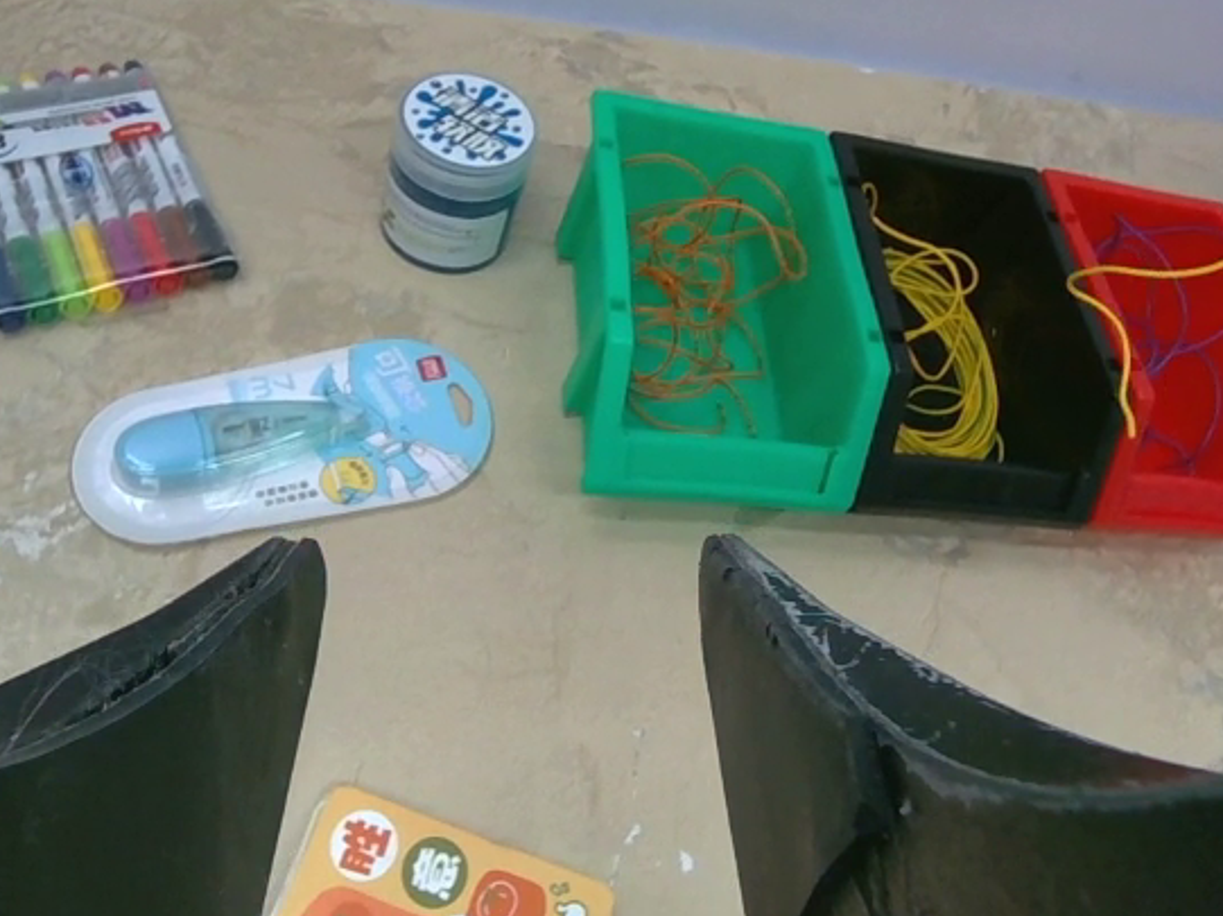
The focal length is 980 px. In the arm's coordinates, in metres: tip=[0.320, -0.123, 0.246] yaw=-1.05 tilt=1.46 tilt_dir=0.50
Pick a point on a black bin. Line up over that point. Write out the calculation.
Black bin: pixel (961, 202)
Where the gripper would land: (378, 846)
Error right in the picture ~ 0.263 m
Error up in the picture ~ 0.312 m
Picture right, in the arm's axes = (cos(yaw), sin(yaw)) = (cos(-1.05), sin(-1.05)) = (0.498, -0.867)
Picture up, in the arm's axes = (-sin(yaw), cos(yaw)) = (0.867, 0.498)
Move = error right * picture right + error up * picture up = 0.263 * (0.498, -0.867) + 0.312 * (0.867, 0.498) = (0.401, -0.073) m
Goal = tip + move = (0.320, -0.123) + (0.401, -0.073) = (0.721, -0.196) m
Distance to move = sqrt(0.401**2 + (-0.073)**2) = 0.408 m
Lined up already (within 0.02 m)? 0.408 >= 0.02, so no
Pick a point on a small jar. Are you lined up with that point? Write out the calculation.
Small jar: pixel (462, 141)
Where the gripper would land: (378, 846)
Error right in the picture ~ 0.000 m
Error up in the picture ~ 0.270 m
Picture right, in the arm's axes = (cos(yaw), sin(yaw)) = (cos(-1.05), sin(-1.05)) = (0.498, -0.867)
Picture up, in the arm's axes = (-sin(yaw), cos(yaw)) = (0.867, 0.498)
Move = error right * picture right + error up * picture up = 0.000 * (0.498, -0.867) + 0.270 * (0.867, 0.498) = (0.234, 0.134) m
Goal = tip + move = (0.320, -0.123) + (0.234, 0.134) = (0.554, 0.011) m
Distance to move = sqrt(0.234**2 + 0.134**2) = 0.270 m
Lined up (within 0.02 m)? 0.270 >= 0.02, so no
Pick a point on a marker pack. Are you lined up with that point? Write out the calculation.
Marker pack: pixel (96, 231)
Where the gripper would land: (378, 846)
Error right in the picture ~ -0.150 m
Error up in the picture ~ 0.237 m
Picture right, in the arm's axes = (cos(yaw), sin(yaw)) = (cos(-1.05), sin(-1.05)) = (0.498, -0.867)
Picture up, in the arm's axes = (-sin(yaw), cos(yaw)) = (0.867, 0.498)
Move = error right * picture right + error up * picture up = -0.150 * (0.498, -0.867) + 0.237 * (0.867, 0.498) = (0.131, 0.248) m
Goal = tip + move = (0.320, -0.123) + (0.131, 0.248) = (0.451, 0.125) m
Distance to move = sqrt(0.131**2 + 0.248**2) = 0.280 m
Lined up (within 0.02 m)? 0.280 >= 0.02, so no
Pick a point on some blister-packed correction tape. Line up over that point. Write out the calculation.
Blister-packed correction tape: pixel (342, 430)
Where the gripper would land: (378, 846)
Error right in the picture ~ -0.032 m
Error up in the picture ~ 0.157 m
Picture right, in the arm's axes = (cos(yaw), sin(yaw)) = (cos(-1.05), sin(-1.05)) = (0.498, -0.867)
Picture up, in the arm's axes = (-sin(yaw), cos(yaw)) = (0.867, 0.498)
Move = error right * picture right + error up * picture up = -0.032 * (0.498, -0.867) + 0.157 * (0.867, 0.498) = (0.120, 0.106) m
Goal = tip + move = (0.320, -0.123) + (0.120, 0.106) = (0.440, -0.017) m
Distance to move = sqrt(0.120**2 + 0.106**2) = 0.160 m
Lined up already (within 0.02 m)? 0.160 >= 0.02, so no
